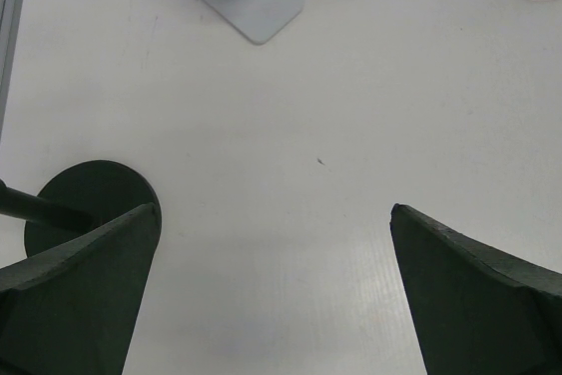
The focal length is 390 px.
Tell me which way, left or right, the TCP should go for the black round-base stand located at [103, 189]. left
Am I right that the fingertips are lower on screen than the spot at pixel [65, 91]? yes
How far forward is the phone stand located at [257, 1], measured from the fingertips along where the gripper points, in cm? 27.8 cm
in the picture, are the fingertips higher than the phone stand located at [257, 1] no
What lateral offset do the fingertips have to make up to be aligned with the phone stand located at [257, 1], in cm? left 1.9 cm
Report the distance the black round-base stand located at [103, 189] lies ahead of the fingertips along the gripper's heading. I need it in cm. 10.9 cm
